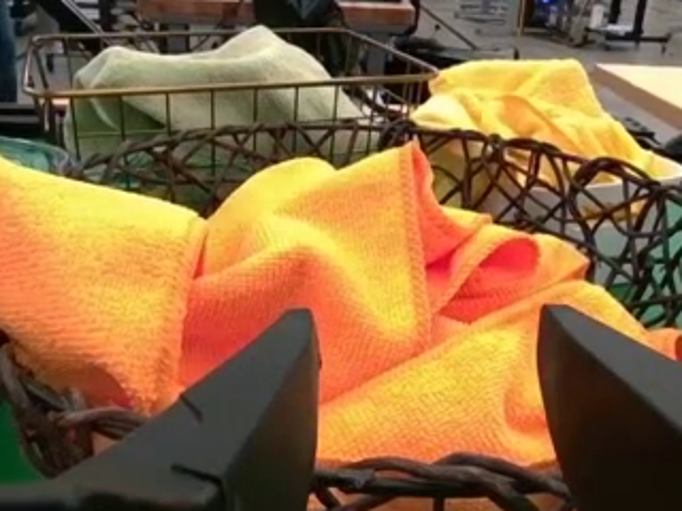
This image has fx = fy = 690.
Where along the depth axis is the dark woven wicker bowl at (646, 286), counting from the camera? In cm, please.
33.9 centimetres
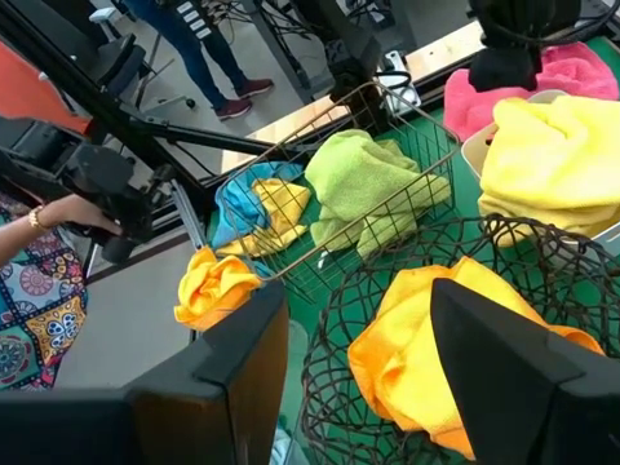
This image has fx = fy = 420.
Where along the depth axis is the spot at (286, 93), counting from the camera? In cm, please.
255.7 centimetres
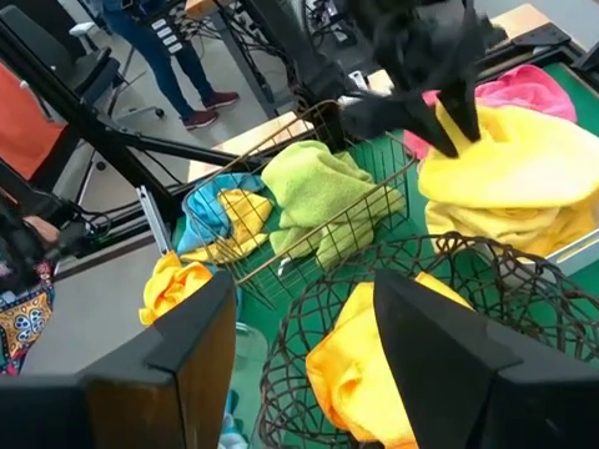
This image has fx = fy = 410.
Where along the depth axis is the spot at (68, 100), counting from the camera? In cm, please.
60.5 centimetres
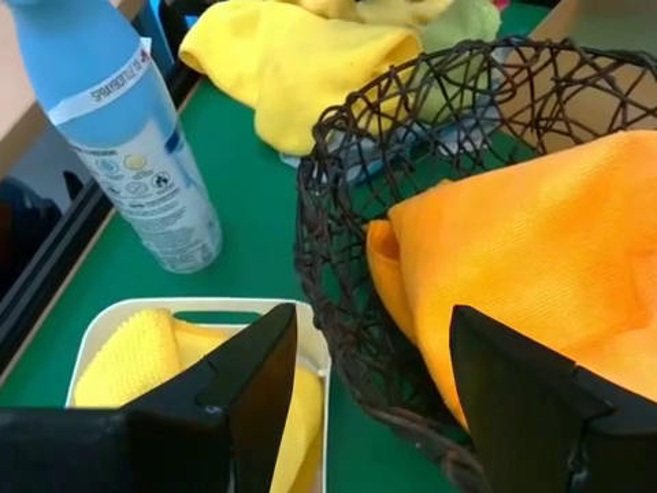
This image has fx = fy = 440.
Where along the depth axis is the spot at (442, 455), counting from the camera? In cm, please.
18.7 centimetres
